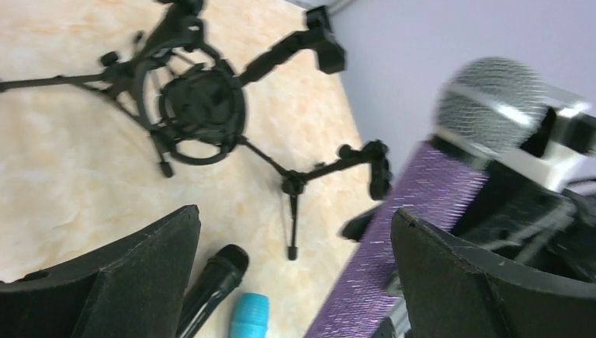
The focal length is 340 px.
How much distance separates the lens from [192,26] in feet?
0.92

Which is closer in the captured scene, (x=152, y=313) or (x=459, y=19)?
(x=152, y=313)

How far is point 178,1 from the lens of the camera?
25.9 centimetres

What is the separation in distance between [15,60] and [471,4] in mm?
790

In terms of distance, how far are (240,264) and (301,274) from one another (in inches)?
6.53

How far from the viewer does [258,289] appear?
471 millimetres

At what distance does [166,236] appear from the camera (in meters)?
0.11

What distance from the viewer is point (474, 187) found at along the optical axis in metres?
0.19

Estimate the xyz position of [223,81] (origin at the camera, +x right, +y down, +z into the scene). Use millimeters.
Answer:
(-62, -71, 274)

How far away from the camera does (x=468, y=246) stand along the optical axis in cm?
9.9

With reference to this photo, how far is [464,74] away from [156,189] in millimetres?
350

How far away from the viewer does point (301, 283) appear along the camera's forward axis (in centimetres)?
53.7

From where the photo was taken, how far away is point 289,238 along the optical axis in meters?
0.55

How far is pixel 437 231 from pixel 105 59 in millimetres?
358

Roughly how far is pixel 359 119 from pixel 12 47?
2.251 feet

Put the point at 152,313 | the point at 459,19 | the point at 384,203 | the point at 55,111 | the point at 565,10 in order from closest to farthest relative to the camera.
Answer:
the point at 152,313 < the point at 384,203 < the point at 55,111 < the point at 565,10 < the point at 459,19

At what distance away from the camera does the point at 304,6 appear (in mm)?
844

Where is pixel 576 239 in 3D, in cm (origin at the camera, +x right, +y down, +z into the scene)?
(20.8, 5.3, 25.2)

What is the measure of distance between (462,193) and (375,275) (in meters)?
0.07

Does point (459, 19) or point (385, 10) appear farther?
point (385, 10)

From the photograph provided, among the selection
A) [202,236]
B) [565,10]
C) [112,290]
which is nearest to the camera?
[112,290]

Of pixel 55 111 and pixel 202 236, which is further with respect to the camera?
pixel 202 236

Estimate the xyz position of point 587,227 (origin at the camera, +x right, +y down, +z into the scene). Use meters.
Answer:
(0.215, 0.043, 0.249)
